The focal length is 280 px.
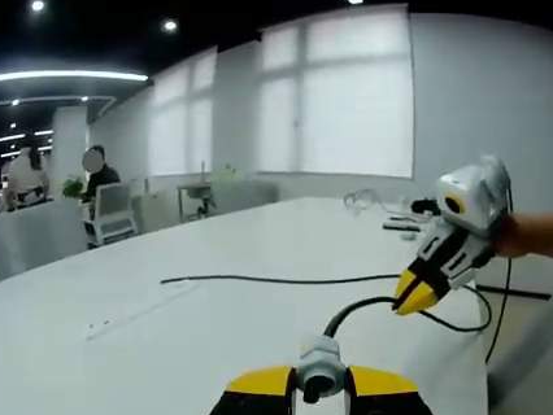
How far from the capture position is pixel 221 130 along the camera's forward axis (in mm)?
3426

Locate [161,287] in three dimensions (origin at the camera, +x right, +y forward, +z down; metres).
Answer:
(-0.270, 0.576, 0.173)

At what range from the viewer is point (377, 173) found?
7.955 ft

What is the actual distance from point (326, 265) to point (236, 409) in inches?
25.53

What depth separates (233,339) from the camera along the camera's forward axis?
385 mm

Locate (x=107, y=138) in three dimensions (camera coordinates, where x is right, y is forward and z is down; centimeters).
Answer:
(-407.4, 551.9, -175.8)

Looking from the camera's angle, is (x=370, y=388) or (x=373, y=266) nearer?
(x=370, y=388)

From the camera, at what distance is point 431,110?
205.4 centimetres

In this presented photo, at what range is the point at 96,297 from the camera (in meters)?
0.507

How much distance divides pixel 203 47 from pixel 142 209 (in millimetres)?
2388

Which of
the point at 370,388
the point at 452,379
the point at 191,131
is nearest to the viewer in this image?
the point at 370,388

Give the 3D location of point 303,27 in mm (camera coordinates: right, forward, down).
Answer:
(211, 2622, -2051)

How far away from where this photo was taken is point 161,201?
11.385 feet

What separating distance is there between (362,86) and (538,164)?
178.1 centimetres

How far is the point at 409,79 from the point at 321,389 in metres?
2.665

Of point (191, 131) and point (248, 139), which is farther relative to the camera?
point (191, 131)

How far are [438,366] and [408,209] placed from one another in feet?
4.608

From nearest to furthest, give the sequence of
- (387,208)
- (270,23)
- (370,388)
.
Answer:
(370,388)
(387,208)
(270,23)

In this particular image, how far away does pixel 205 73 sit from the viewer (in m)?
3.496

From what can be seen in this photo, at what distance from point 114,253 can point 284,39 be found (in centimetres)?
291.1

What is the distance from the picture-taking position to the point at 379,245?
2.816ft

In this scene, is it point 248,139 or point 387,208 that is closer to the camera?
point 387,208

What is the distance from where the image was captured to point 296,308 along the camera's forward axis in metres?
0.477
